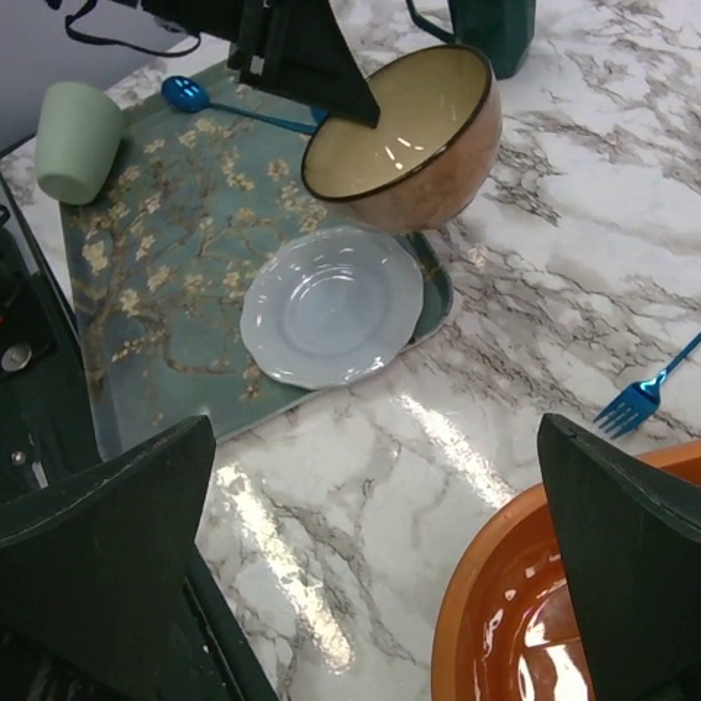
which direction should the gripper slide sideways so it gets farther from the pale plate at (332, 307)? Right.
Does the blue fork at (637, 402) need to be pushed right or left to be horizontally centred in the photo? Left.
